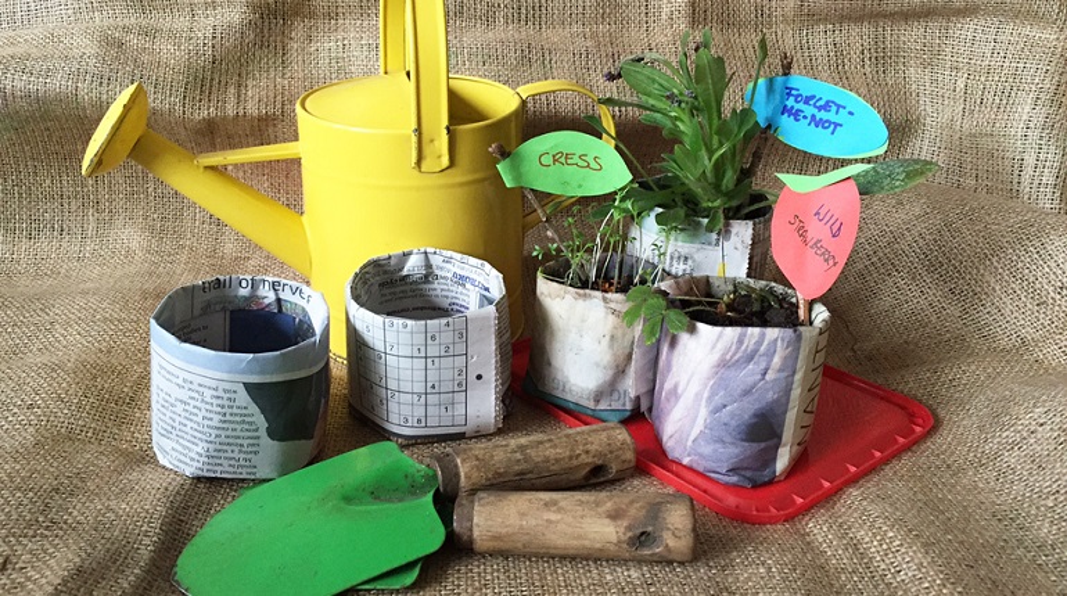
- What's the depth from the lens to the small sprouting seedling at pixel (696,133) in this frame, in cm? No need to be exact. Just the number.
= 72
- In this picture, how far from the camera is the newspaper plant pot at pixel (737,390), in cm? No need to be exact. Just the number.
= 67
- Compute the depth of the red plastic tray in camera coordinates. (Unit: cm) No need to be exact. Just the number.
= 71
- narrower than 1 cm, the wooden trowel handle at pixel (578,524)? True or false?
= False
